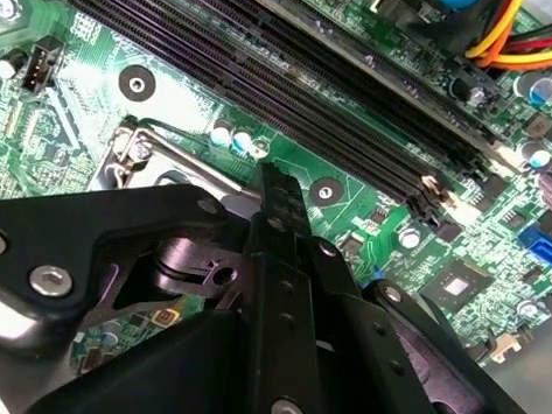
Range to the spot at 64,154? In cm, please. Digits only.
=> 16.0
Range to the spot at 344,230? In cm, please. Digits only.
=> 18.1
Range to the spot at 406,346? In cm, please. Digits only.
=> 11.3
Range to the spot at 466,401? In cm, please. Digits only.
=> 10.1
